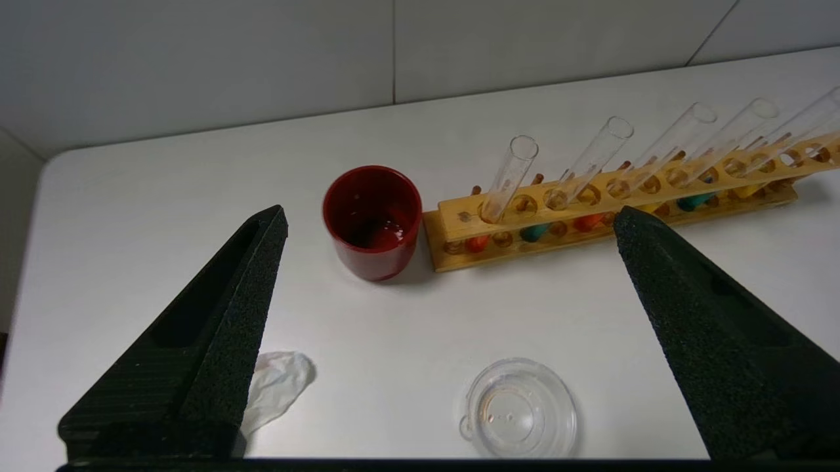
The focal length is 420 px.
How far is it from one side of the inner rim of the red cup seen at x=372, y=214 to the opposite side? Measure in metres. 0.075
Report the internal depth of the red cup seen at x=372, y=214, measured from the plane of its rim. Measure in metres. 0.087
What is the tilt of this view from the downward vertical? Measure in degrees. 25
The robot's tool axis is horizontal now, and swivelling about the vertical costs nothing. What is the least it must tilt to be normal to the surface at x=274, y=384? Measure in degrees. 57
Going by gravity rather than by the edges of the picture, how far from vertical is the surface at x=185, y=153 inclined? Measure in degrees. 90
